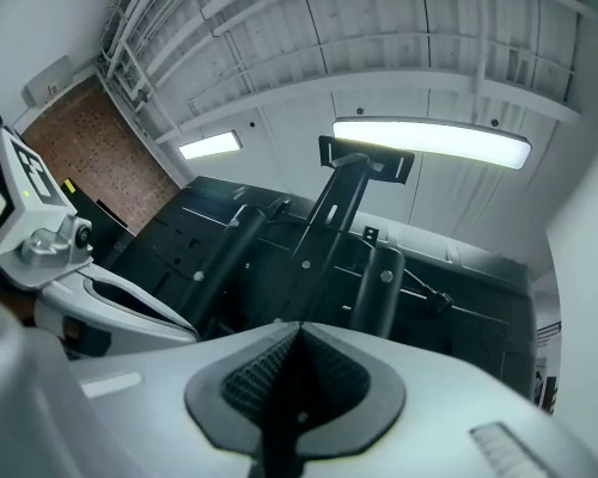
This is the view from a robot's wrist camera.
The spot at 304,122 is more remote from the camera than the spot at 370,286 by 1239 mm.
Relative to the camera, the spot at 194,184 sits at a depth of 604 mm.
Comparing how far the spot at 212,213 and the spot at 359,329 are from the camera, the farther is the spot at 212,213.
